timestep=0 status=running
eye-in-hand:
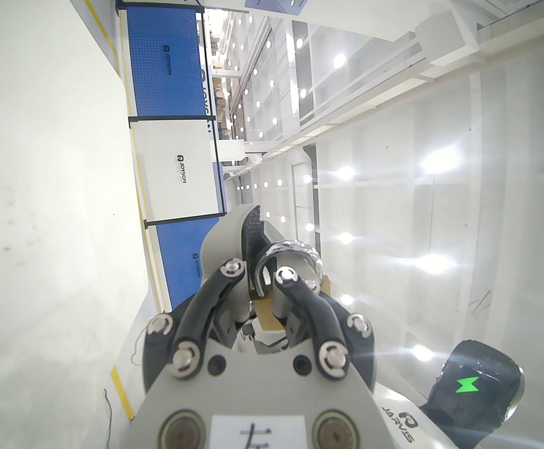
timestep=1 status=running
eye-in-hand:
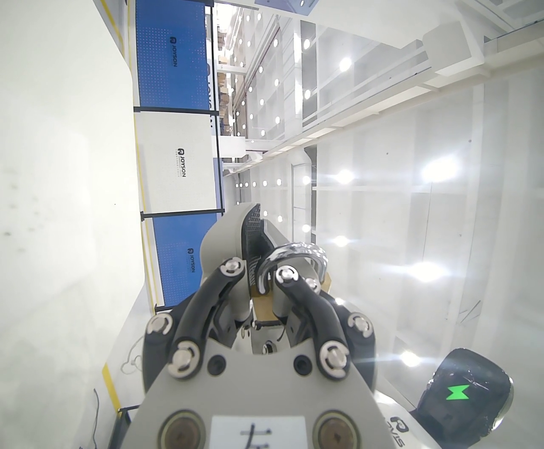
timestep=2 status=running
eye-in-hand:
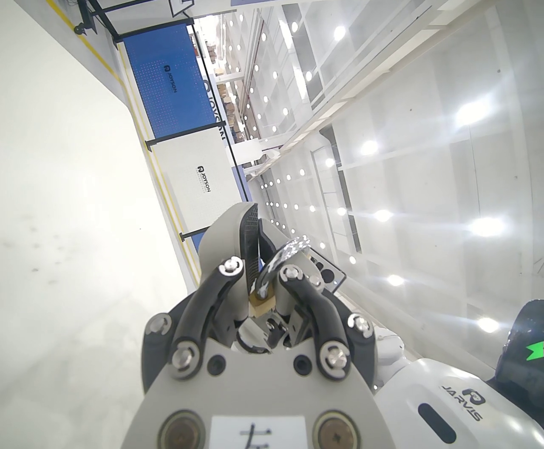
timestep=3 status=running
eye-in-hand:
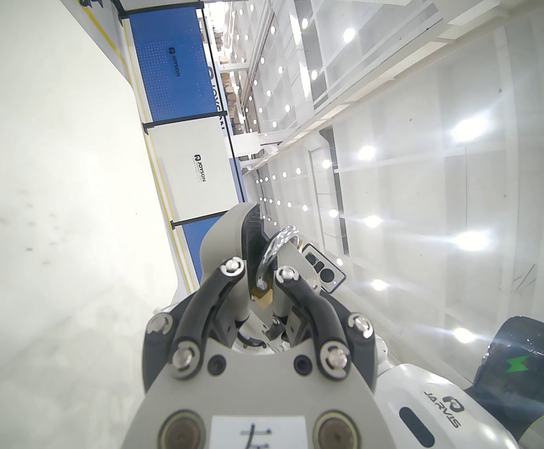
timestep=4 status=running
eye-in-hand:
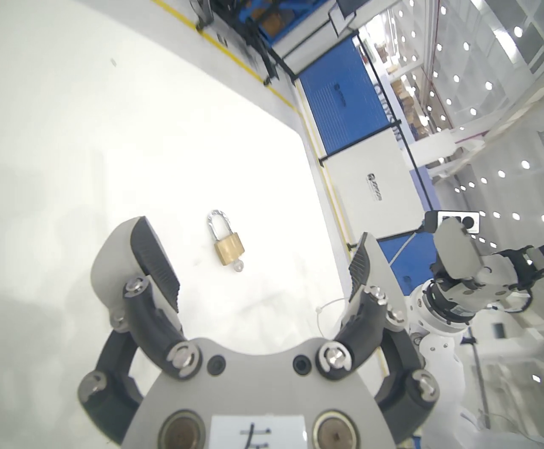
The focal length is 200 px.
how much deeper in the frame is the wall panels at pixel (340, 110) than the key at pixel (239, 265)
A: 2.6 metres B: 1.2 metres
A

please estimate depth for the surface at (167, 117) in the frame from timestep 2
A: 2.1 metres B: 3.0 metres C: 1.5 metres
A

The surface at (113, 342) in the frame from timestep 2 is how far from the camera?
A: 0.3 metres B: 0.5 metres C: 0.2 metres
A

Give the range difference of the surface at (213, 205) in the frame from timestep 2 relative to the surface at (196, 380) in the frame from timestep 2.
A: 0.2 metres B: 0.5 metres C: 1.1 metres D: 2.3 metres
D

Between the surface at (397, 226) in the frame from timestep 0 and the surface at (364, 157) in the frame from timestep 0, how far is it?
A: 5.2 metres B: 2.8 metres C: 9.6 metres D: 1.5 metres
D

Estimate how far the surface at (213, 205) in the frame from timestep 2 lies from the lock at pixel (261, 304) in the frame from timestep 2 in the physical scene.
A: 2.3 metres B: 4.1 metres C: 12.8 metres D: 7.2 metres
A

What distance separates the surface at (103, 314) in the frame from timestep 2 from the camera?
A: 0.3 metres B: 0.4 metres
A

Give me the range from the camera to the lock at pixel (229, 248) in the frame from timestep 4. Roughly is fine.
0.3 metres

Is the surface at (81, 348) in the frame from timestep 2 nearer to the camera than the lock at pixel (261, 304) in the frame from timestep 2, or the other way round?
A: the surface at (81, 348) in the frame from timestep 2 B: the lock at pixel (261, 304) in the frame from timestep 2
B

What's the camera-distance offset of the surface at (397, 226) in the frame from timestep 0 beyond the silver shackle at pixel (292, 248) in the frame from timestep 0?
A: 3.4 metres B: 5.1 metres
A

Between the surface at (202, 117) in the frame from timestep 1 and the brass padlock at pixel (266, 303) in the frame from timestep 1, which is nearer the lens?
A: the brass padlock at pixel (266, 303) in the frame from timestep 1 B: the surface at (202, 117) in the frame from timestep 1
A

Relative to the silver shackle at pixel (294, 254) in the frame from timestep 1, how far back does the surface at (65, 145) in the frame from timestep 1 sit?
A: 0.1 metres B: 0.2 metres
A

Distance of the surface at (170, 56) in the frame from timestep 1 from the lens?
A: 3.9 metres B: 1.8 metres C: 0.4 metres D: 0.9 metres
B

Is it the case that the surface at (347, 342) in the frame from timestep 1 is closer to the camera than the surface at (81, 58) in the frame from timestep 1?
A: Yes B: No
A

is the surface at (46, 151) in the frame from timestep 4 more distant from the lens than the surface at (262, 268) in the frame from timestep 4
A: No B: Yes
A

